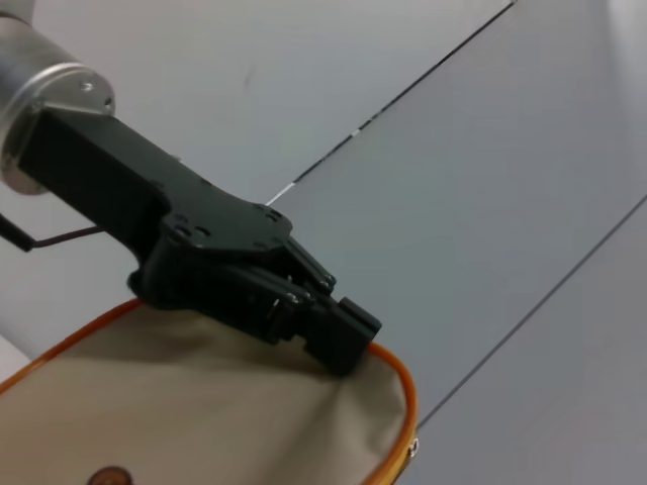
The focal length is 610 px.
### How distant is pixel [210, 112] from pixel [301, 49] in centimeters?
roughly 14.1 cm

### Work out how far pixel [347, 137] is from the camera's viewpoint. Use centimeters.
It's about 86.2 cm away.

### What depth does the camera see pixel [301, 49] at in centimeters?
Somewhere near 77.7 cm.

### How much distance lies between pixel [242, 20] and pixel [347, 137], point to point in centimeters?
Roughly 21.8 cm in a straight line.

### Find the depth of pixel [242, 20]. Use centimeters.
Its depth is about 72.8 cm.

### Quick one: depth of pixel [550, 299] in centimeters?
I'd estimate 58.5 cm.

